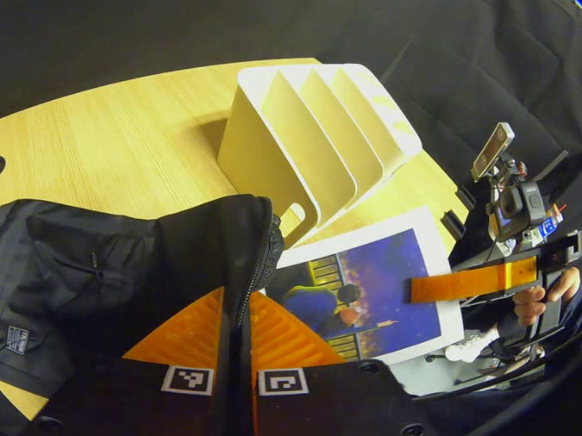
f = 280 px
The distance from the camera to pixel (x=261, y=102) is 42.4 cm.
From the viewpoint of this photo, pixel (x=69, y=65) is 31.0 cm away.
By my estimate, pixel (x=100, y=251) is 26.6 cm from the camera.
